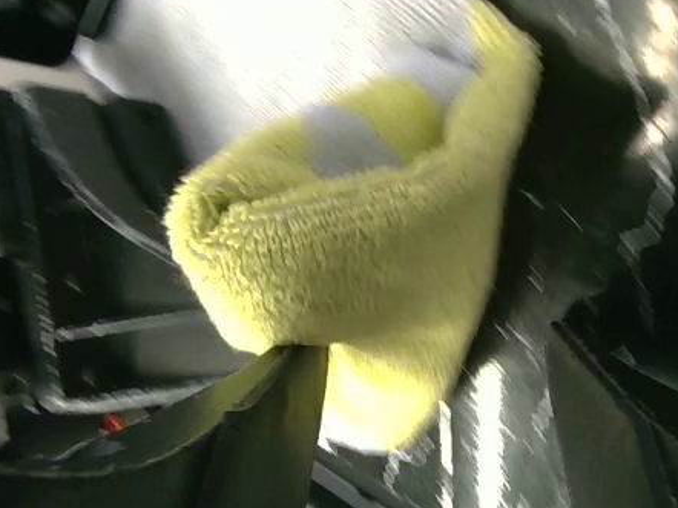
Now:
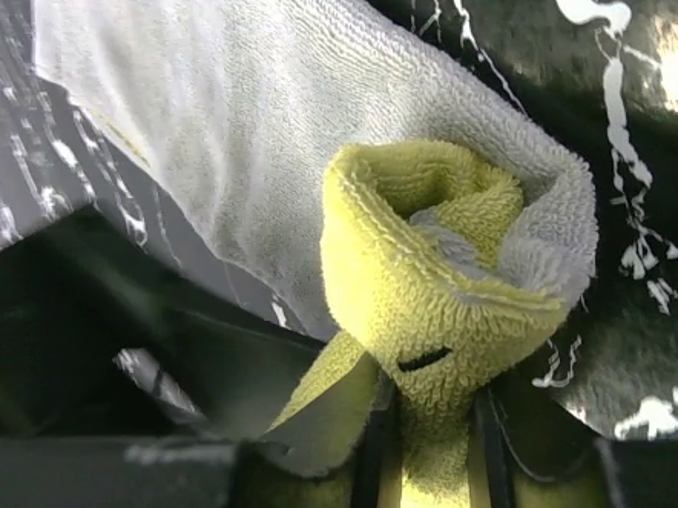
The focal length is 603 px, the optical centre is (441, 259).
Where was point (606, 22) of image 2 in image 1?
out of view
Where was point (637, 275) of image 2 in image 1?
out of view
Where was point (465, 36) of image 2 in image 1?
out of view
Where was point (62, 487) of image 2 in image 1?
on the gripper
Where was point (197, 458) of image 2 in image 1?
on the gripper
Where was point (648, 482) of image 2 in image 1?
on the gripper
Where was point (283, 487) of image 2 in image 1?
on the gripper
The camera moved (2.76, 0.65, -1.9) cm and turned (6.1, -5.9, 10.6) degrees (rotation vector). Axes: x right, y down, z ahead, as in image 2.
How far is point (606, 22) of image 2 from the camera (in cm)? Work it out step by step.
Match in image 1: out of view, so can't triangulate
Depth by eye ≈ 11.5 cm
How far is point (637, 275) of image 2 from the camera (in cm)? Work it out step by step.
Match in image 1: out of view, so can't triangulate
Depth by eye ≈ 13.3 cm
